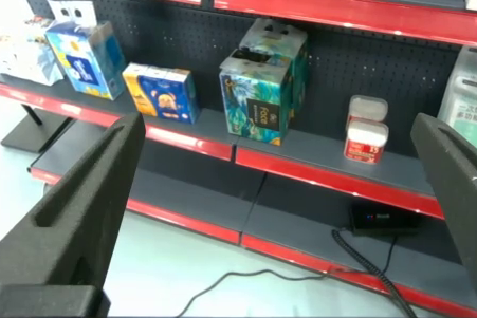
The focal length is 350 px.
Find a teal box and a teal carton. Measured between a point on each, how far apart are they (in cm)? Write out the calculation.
Teal box: at (87, 49), depth ≈ 80.4 cm
Teal carton: at (274, 38), depth ≈ 76.5 cm
Offset across the image ≈ 43.7 cm
Depth offset = 80.4 - 76.5 = 3.9 cm
Total distance = sqrt(offset across the image^2 + depth offset^2) = sqrt(43.7^2 + 3.9^2) = 43.9 cm
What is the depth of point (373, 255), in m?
0.99
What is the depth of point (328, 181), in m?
0.77
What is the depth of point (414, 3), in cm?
46.1
